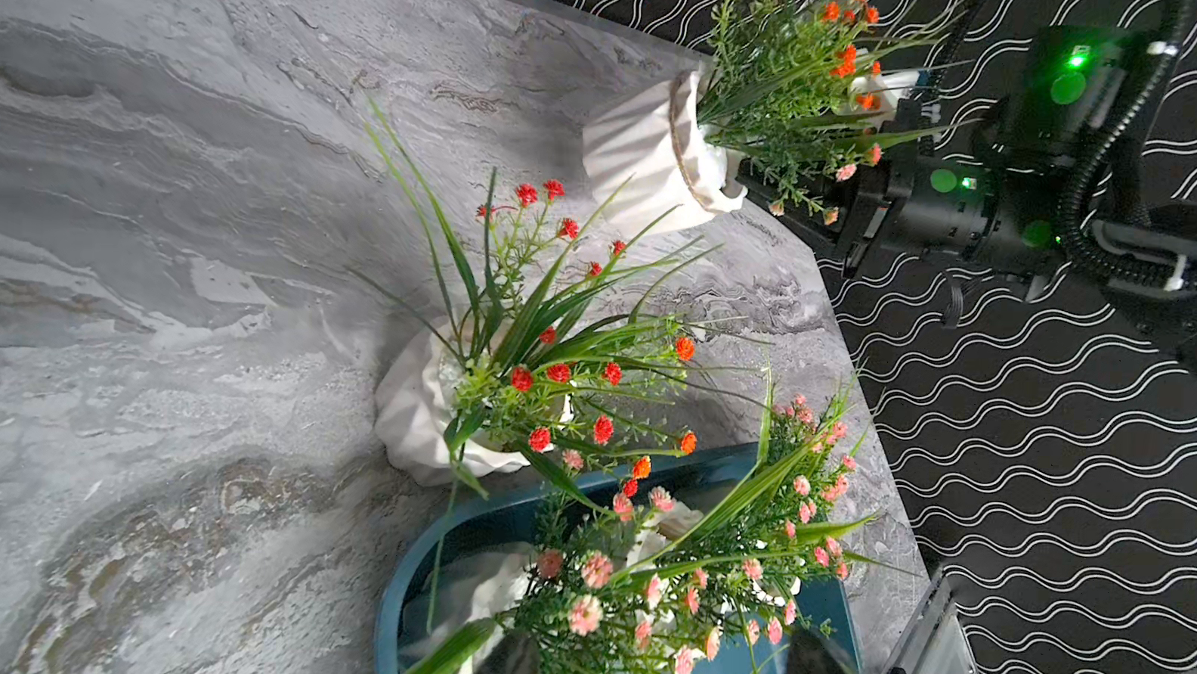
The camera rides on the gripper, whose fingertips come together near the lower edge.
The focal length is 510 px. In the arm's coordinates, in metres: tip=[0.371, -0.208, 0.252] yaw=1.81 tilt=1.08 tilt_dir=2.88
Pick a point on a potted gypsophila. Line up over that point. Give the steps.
Potted gypsophila: at (788, 104)
Spot straight below the gripper: (439, 646)
Error right in the image ≈ 0.122 m
Error up in the image ≈ 0.264 m
Image right, in the arm's axes = (cos(yaw), sin(yaw)) = (cos(1.81), sin(1.81)) = (-0.237, 0.972)
Image up, in the arm's axes = (-sin(yaw), cos(yaw)) = (-0.972, -0.237)
Move = error right × image right + error up × image up = 0.122 × (-0.237, 0.972) + 0.264 × (-0.972, -0.237) = (-0.286, 0.056) m
Target = tip + move = (0.371, -0.208) + (-0.286, 0.056) = (0.085, -0.152) m
Distance to move = √((-0.286)² + 0.056²) = 0.291 m
Already lined up (within 0.02 m)? 0.291 ≥ 0.02, so no
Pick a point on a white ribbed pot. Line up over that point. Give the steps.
White ribbed pot: at (652, 163)
Spot straight below the gripper: (439, 646)
Error right in the image ≈ 0.088 m
Error up in the image ≈ 0.259 m
Image right, in the arm's axes = (cos(yaw), sin(yaw)) = (cos(1.81), sin(1.81)) = (-0.237, 0.972)
Image up, in the arm's axes = (-sin(yaw), cos(yaw)) = (-0.972, -0.237)
Move = error right × image right + error up × image up = 0.088 × (-0.237, 0.972) + 0.259 × (-0.972, -0.237) = (-0.273, 0.024) m
Target = tip + move = (0.371, -0.208) + (-0.273, 0.024) = (0.098, -0.184) m
Distance to move = √((-0.273)² + 0.024²) = 0.274 m
Already lined up (within 0.02 m)? 0.274 ≥ 0.02, so no
